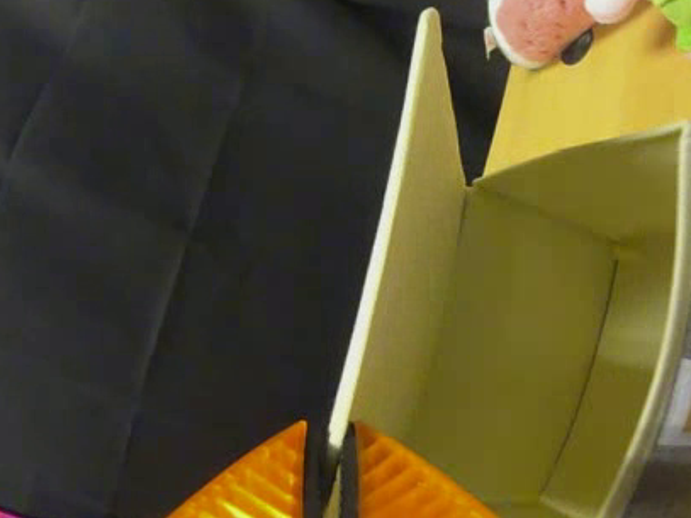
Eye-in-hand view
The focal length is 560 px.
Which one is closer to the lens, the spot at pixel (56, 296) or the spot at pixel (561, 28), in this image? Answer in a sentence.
Pretty sure it's the spot at pixel (561, 28).
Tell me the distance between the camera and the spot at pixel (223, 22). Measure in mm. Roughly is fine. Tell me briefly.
About 984 millimetres.
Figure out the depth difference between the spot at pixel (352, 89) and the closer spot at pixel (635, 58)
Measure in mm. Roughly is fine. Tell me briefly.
Around 569 millimetres, I think.
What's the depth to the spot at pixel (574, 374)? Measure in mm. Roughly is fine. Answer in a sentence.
The depth is 379 millimetres.
